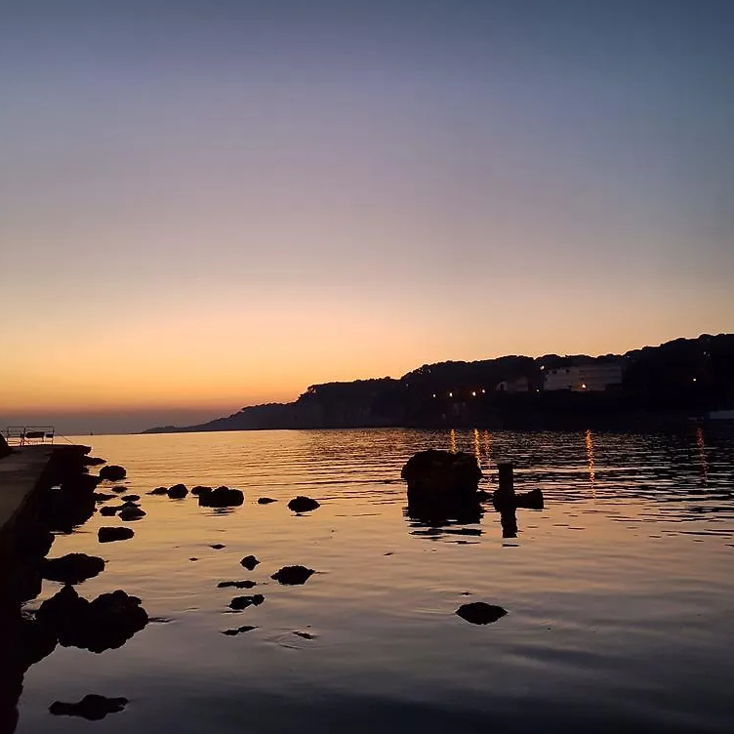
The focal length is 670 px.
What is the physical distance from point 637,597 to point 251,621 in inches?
471

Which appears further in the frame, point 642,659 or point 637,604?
point 637,604

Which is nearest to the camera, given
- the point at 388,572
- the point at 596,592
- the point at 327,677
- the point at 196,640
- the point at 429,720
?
the point at 429,720

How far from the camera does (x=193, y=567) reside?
2800 cm

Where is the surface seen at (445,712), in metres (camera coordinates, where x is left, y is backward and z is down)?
(-1.52, -13.00, 6.66)

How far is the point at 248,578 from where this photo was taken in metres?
25.5

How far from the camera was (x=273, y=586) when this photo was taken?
24.1 meters

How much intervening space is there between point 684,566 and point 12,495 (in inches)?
1065

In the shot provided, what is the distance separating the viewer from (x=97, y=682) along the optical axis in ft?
49.2

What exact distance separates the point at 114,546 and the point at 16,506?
34.1 ft

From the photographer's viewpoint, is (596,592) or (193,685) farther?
(596,592)

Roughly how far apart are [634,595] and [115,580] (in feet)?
61.5

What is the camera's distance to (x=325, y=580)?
24965 mm

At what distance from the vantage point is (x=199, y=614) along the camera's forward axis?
803 inches

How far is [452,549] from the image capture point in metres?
30.7

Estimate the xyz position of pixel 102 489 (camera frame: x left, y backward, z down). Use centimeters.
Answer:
(2780, -7109, 1296)

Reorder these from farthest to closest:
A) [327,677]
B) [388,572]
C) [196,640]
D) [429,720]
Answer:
1. [388,572]
2. [196,640]
3. [327,677]
4. [429,720]

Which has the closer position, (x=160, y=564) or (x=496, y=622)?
(x=496, y=622)

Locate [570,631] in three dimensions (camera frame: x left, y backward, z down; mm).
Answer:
(-5406, -17908, 7026)

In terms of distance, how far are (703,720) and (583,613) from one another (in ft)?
24.0

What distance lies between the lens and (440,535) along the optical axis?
3474cm

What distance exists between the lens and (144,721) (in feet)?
42.3

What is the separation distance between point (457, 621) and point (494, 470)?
58.7 metres
